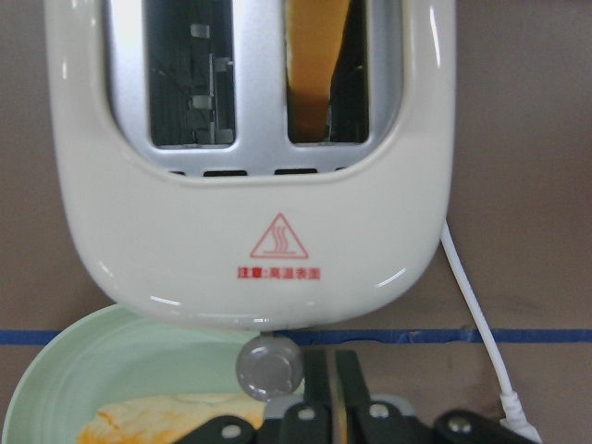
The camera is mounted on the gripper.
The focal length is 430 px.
> Let me know the depth of the spot at pixel 524,107. Measure in cm. Digits only.
29.4
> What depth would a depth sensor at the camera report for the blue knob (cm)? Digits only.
not in view
